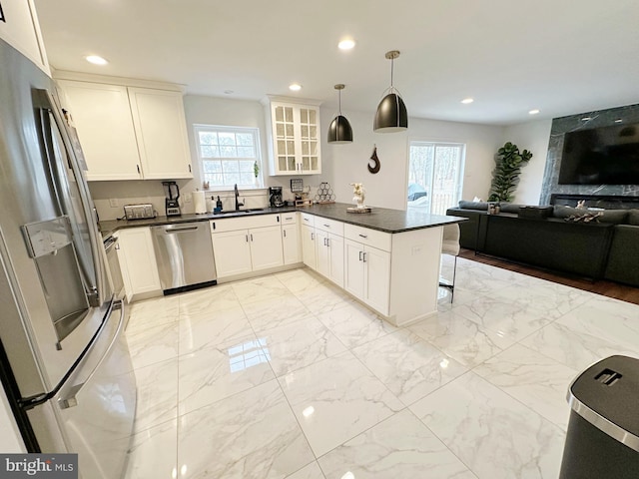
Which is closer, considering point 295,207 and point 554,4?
point 554,4

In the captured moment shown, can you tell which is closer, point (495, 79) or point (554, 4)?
point (554, 4)

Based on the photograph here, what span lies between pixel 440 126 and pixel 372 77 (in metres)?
3.41

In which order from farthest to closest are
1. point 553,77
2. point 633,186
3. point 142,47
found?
point 633,186 → point 553,77 → point 142,47

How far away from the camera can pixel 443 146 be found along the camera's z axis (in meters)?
6.02

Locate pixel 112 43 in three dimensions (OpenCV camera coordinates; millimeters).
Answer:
(-1739, -1647, 2170)

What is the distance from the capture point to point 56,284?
93 centimetres

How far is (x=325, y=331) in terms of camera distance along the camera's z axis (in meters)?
2.36

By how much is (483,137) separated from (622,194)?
2.82m

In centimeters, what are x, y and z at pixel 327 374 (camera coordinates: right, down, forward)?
(6, 96, 184)

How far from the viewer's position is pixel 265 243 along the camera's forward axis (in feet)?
11.9

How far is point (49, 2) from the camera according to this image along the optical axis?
164 cm

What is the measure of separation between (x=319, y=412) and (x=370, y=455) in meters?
0.36

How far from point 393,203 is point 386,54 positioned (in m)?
3.22

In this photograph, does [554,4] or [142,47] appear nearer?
[554,4]

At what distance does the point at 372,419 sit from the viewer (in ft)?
4.87

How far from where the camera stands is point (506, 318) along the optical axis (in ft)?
8.03

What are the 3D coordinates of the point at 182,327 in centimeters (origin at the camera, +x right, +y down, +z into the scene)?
(-133, 86, 251)

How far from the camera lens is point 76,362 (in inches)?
37.8

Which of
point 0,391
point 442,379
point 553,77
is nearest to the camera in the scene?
point 0,391

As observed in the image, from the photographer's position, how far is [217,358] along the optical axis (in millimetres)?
2045

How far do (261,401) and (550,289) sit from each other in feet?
11.1

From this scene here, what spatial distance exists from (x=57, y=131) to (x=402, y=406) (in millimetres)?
2142
